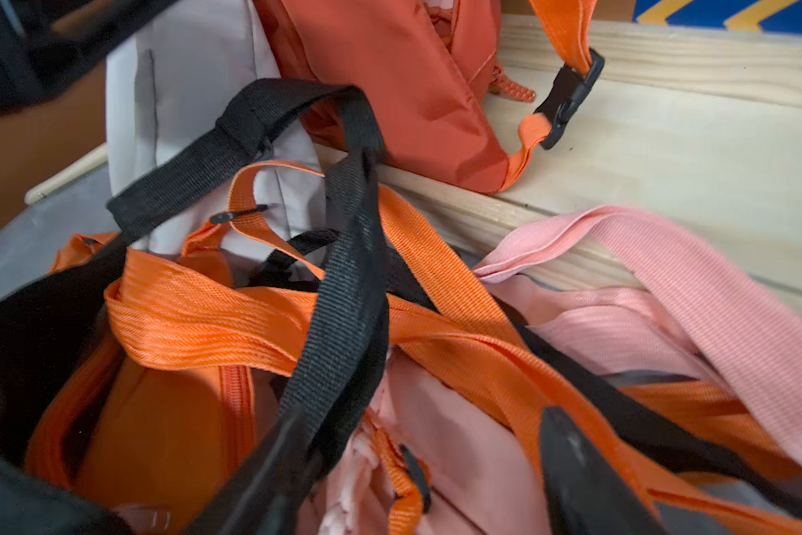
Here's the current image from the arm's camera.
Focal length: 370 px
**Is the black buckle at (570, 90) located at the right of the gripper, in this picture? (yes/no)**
Yes.

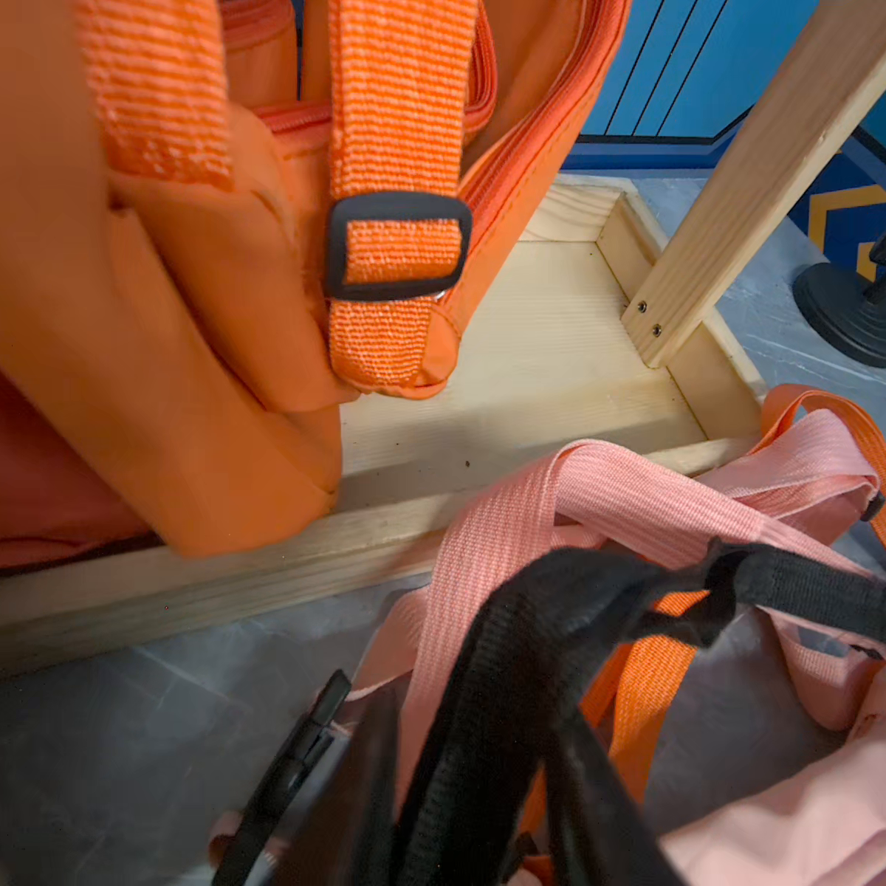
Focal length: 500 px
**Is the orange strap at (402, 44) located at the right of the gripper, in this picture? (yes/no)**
No.

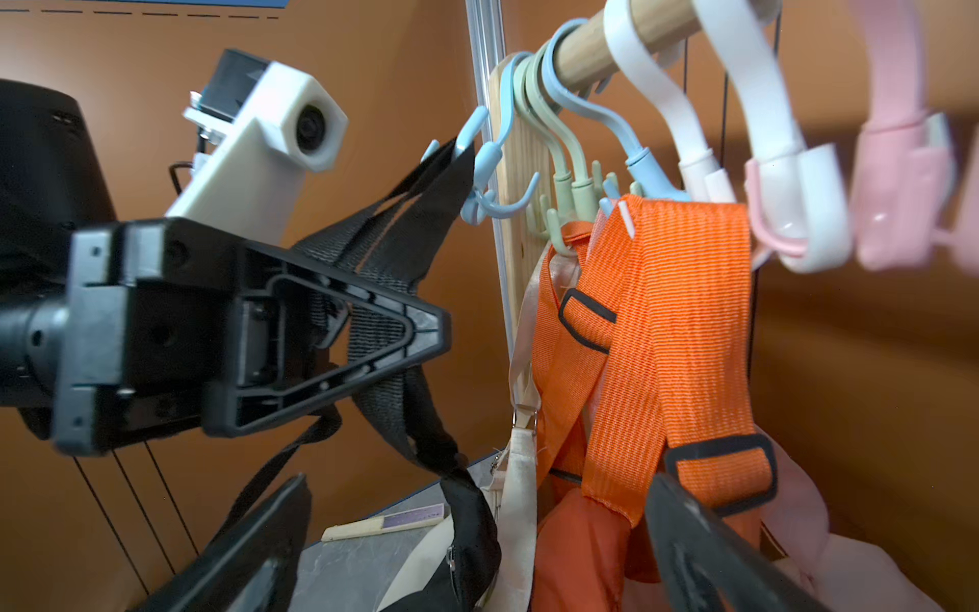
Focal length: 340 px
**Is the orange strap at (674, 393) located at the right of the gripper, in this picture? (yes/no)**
Yes.

